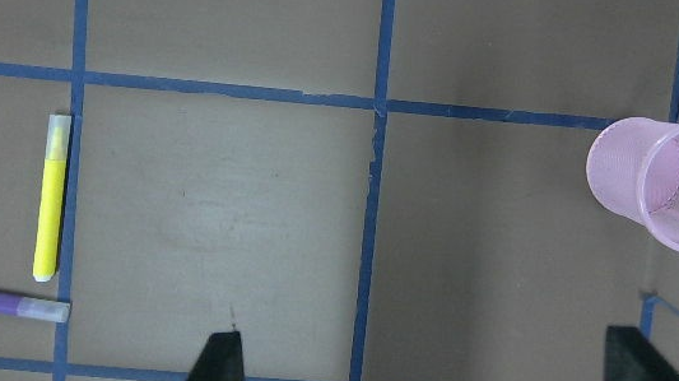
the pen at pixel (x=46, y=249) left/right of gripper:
Left
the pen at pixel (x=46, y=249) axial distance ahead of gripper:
299 mm
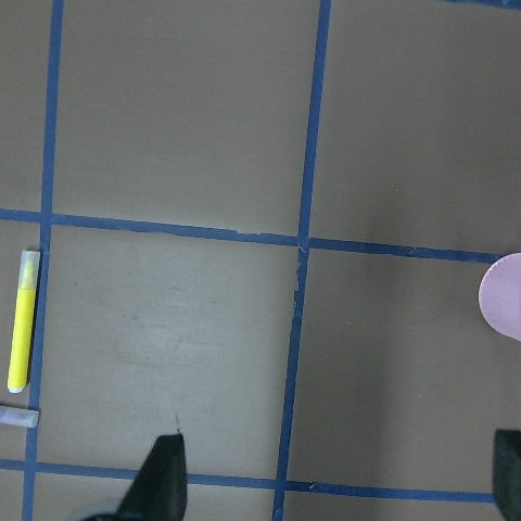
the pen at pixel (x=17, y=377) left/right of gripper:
Left
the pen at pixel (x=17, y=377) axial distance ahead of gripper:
298 mm
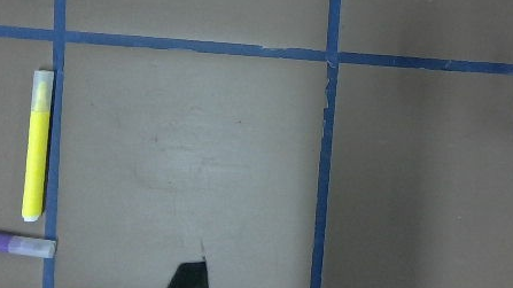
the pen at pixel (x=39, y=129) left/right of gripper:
Left
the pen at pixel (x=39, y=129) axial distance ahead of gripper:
303 mm
